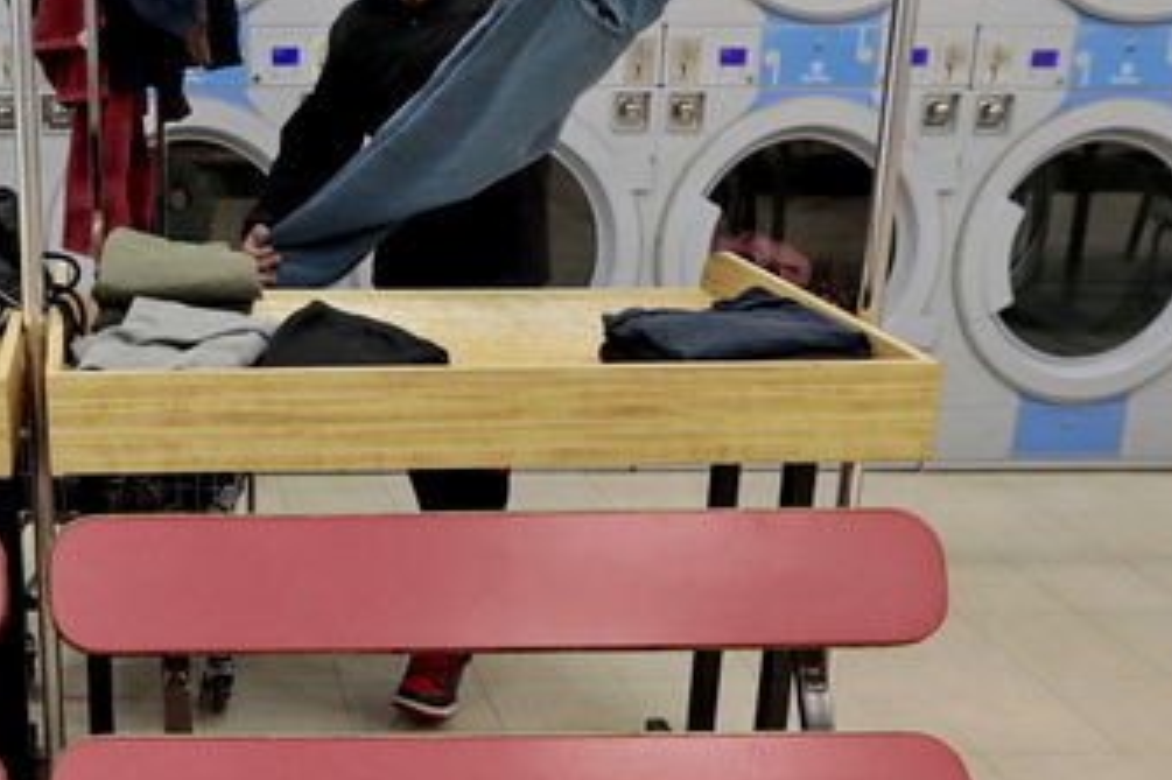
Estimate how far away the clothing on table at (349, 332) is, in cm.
208.2
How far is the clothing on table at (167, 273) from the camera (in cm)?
227.1
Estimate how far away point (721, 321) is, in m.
2.123
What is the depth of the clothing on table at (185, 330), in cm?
209.4
